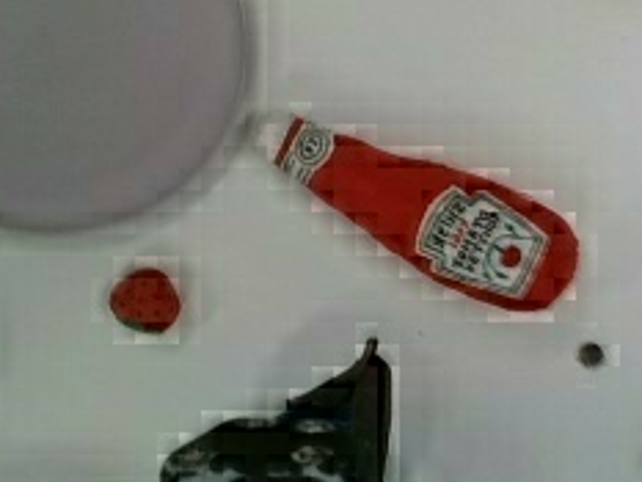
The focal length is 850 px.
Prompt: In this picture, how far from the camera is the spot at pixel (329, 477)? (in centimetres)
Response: 10.9 centimetres

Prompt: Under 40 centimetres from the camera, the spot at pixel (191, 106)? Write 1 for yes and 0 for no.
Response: 0

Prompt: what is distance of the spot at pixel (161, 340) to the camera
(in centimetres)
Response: 50.5 centimetres

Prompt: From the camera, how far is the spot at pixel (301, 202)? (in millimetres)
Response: 499 millimetres

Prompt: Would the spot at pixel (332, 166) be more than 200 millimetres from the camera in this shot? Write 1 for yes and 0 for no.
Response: 1

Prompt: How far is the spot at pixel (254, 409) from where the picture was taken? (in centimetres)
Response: 50.4 centimetres

